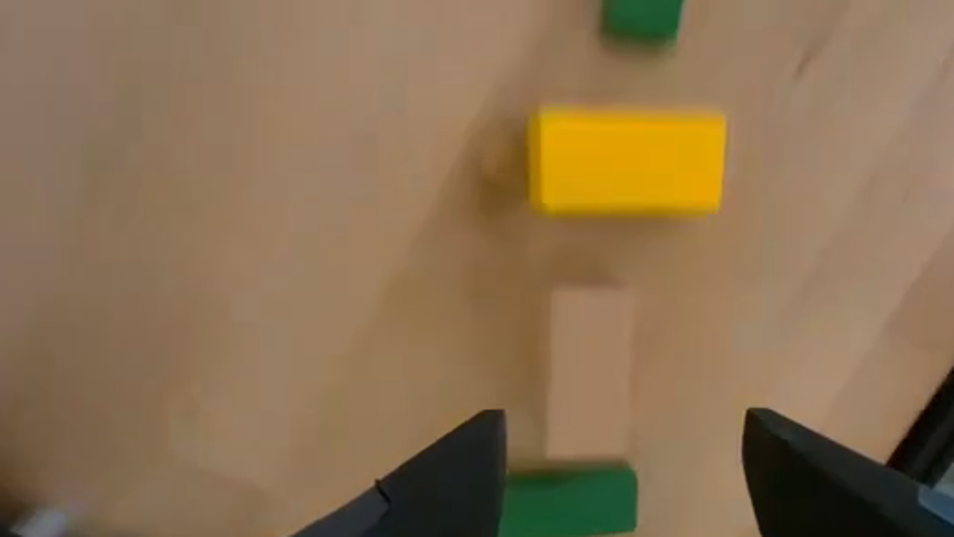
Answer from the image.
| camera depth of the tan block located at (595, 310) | 244 millimetres. |
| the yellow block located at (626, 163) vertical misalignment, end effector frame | 41 millimetres up. |
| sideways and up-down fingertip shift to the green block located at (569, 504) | 7 millimetres to the left, 103 millimetres down. |
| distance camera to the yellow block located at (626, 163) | 203 millimetres. |
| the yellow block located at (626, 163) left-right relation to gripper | Right. |
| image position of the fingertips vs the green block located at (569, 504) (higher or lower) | Higher. |
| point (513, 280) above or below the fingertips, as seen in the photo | Above. |
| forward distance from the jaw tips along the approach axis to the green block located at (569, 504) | 122 millimetres. |
